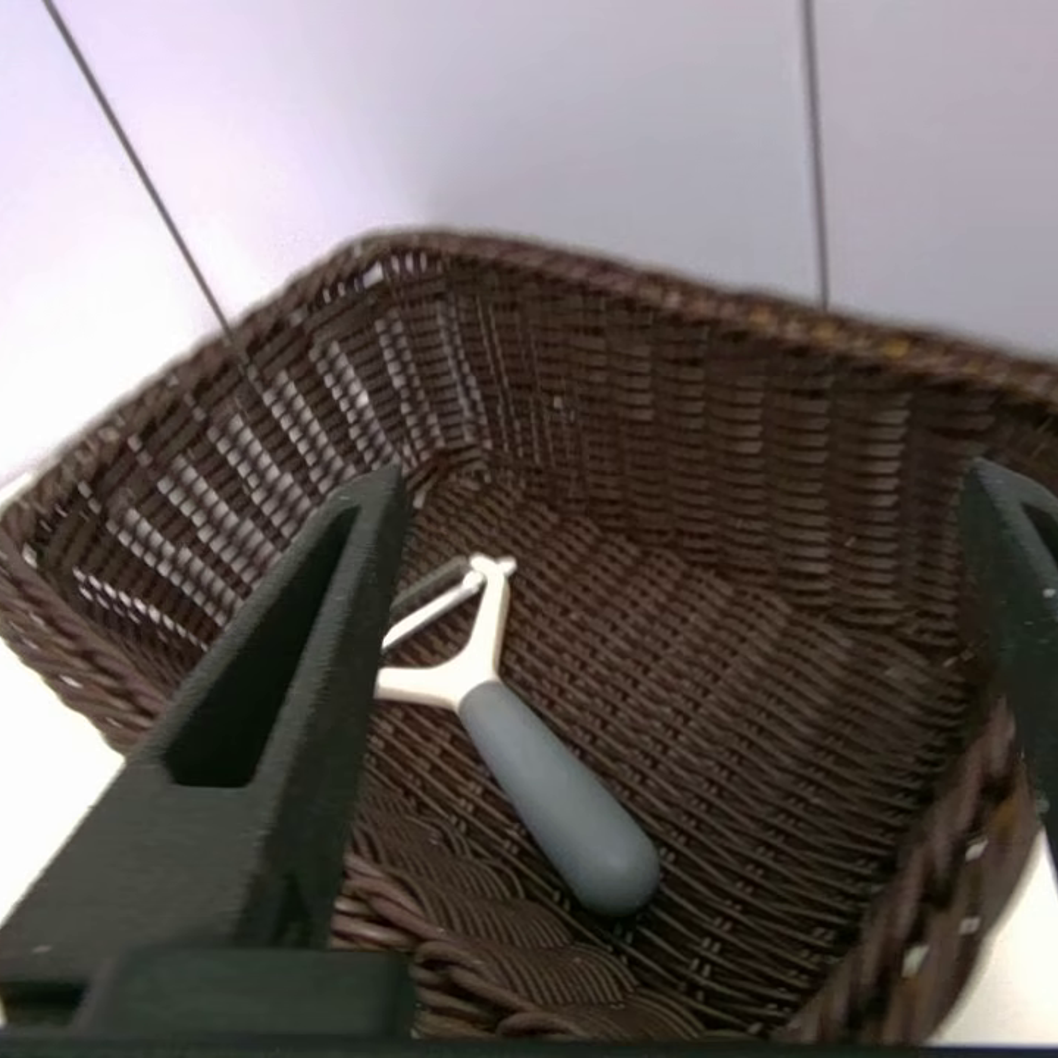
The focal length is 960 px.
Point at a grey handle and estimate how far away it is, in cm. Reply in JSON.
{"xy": [585, 832], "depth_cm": 24.5}
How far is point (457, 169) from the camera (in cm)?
33.3
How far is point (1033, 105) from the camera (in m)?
0.200
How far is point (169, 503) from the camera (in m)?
0.328
